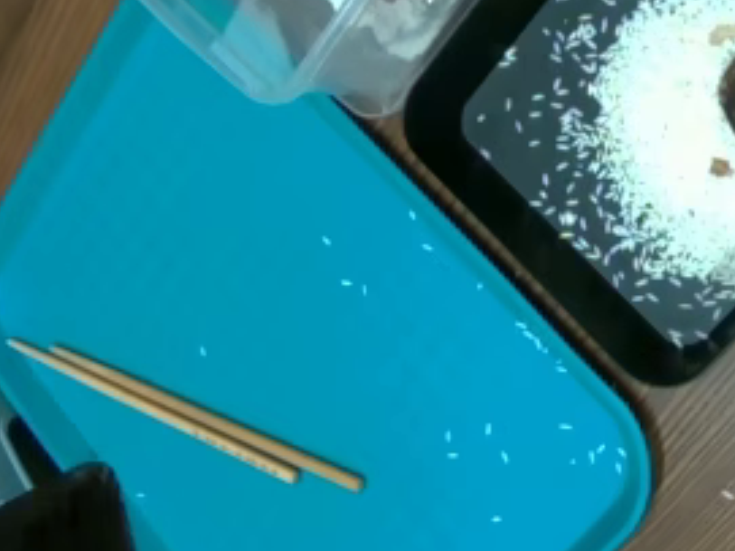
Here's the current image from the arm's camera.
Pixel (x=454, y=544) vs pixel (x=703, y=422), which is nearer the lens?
pixel (x=703, y=422)
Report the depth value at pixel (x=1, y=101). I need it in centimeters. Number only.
63.6
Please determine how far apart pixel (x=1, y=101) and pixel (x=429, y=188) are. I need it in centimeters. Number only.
33.1
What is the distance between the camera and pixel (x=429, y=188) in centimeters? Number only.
46.2
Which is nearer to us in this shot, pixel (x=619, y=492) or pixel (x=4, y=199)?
pixel (x=619, y=492)
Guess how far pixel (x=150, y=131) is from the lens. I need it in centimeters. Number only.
55.9
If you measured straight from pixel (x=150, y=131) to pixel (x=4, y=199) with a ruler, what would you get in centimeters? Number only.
12.2
